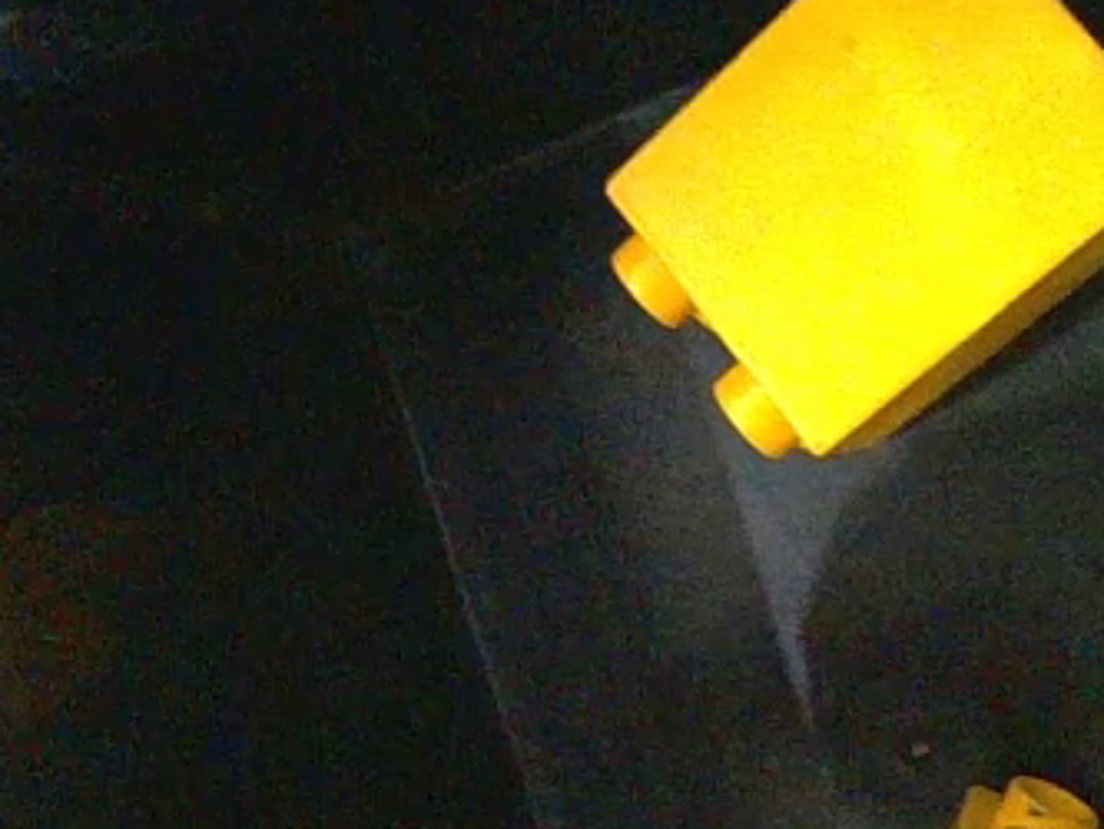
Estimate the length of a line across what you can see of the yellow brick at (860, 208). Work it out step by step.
Actual size ≈ 3.8 cm
Endpoints: (718, 334), (1076, 18)
Size in pixels = √((1076 - 718)² + (334 - 18)²) = 478 px
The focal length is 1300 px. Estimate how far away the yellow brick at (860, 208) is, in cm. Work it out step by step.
Distance = focal length × actual size / size in pixels = 1300 × 3.8 / 478 = 10.3 cm
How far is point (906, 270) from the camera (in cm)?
10.9
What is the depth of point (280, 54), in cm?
11.3
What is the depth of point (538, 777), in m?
0.161
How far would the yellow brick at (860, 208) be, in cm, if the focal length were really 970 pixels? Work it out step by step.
Distance = focal length × actual size / size in pixels = 970 × 3.8 / 478 = 7.7 cm
